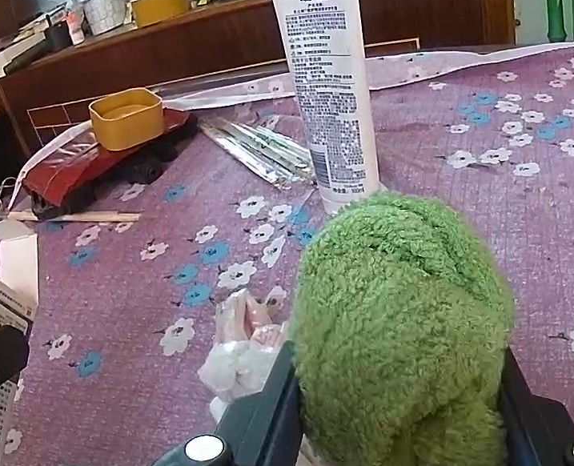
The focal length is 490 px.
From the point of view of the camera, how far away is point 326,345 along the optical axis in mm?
101

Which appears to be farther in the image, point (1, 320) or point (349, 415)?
point (1, 320)

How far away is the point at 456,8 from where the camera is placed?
65.8 cm

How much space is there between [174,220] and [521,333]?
0.271m

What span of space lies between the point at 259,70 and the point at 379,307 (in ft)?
2.320

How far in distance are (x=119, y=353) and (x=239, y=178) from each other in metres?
0.188

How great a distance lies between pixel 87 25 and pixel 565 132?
95.7cm

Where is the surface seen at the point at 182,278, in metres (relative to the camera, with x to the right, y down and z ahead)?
(-0.071, 0.030, 0.324)

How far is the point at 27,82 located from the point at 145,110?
843 mm

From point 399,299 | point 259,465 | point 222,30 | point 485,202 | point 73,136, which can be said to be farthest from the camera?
point 222,30

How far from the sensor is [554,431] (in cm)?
7.4

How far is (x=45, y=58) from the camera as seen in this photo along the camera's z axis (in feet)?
3.147

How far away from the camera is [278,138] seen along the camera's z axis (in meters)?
0.448

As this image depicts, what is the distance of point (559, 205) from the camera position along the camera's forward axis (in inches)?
11.03

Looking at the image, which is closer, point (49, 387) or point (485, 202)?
point (49, 387)

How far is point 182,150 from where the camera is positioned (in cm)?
49.4

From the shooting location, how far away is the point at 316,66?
10.93 inches

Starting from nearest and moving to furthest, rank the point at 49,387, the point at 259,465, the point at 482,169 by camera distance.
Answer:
the point at 259,465
the point at 49,387
the point at 482,169

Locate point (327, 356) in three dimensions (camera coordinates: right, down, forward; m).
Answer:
(0.008, 0.026, 0.099)

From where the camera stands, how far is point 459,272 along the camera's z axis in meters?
0.108

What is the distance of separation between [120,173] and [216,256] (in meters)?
0.196

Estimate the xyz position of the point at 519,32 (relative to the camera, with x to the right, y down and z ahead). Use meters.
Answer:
(0.411, -0.373, 0.771)

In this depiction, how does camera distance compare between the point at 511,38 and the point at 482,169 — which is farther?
the point at 511,38
